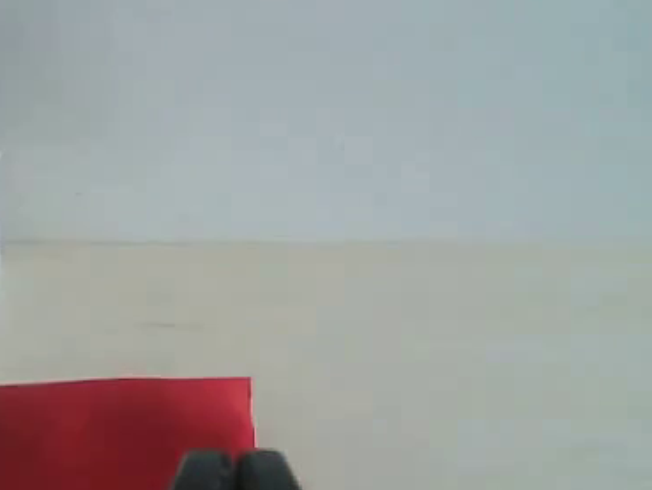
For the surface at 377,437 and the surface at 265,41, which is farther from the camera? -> The surface at 265,41.
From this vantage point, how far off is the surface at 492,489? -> About 44.0 cm.
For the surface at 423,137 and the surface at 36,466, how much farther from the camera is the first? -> About 26.5 cm.
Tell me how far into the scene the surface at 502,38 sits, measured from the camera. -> About 65.2 cm.
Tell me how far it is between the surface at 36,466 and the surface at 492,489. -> About 22.5 cm.
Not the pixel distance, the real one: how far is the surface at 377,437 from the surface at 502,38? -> About 32.5 cm.
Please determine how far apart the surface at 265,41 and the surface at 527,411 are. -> About 31.6 cm.
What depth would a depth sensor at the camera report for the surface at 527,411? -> About 50.5 cm.
